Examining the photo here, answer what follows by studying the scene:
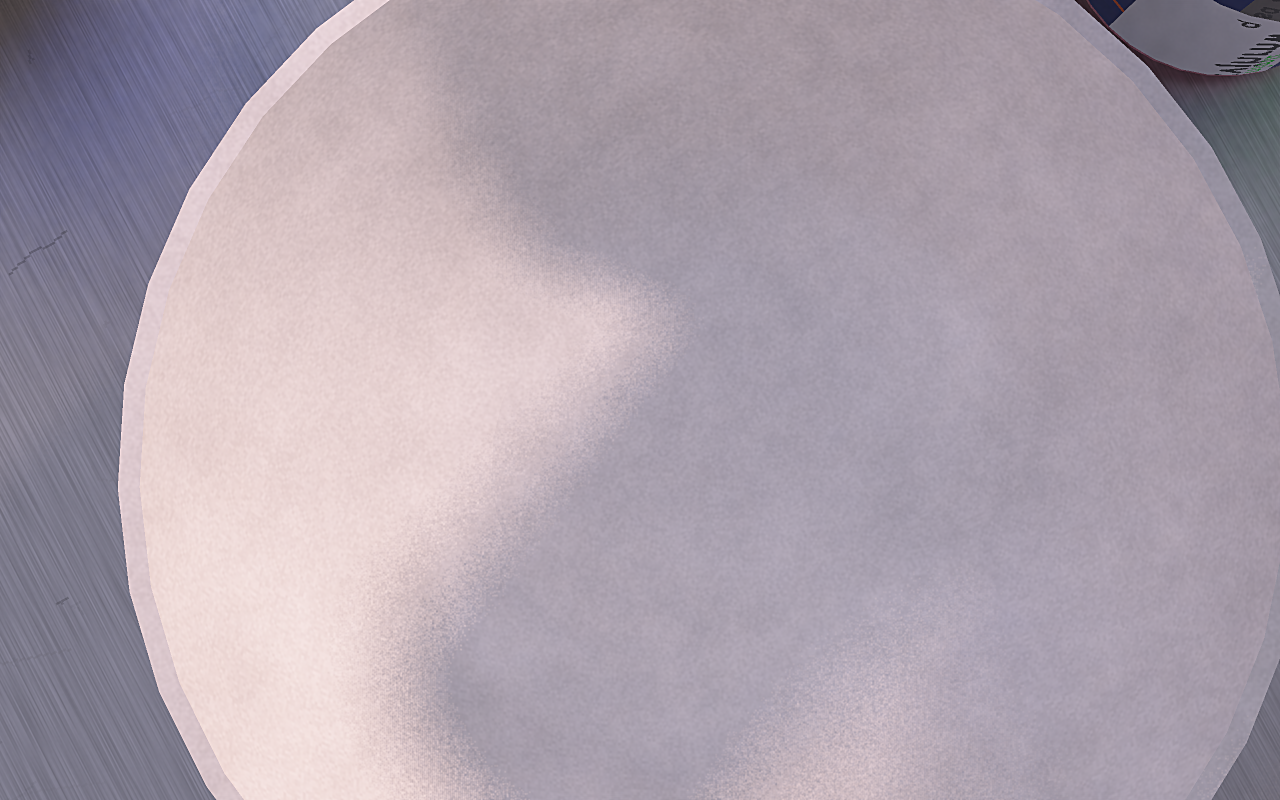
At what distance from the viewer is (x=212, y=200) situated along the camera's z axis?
0.229 m

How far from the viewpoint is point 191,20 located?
0.280m

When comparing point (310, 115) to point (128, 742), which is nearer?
point (310, 115)

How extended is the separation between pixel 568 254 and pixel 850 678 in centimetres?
8.4

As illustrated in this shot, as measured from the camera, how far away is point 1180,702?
0.234 m

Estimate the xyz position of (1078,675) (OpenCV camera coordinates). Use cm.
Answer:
(6.7, 4.2, 25.0)

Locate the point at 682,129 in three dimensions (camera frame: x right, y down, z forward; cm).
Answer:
(0.7, -4.4, 26.5)

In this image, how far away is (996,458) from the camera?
10.54 inches

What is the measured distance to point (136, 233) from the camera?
0.278m

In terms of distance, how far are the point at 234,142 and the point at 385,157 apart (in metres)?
0.028

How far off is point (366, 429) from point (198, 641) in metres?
0.047

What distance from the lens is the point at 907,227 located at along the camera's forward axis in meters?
0.267

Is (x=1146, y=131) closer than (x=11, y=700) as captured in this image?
Yes

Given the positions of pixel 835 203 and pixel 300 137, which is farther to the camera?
pixel 835 203

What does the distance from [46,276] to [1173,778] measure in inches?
7.68

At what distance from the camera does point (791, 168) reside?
26.8 centimetres

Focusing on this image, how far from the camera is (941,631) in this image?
267 millimetres
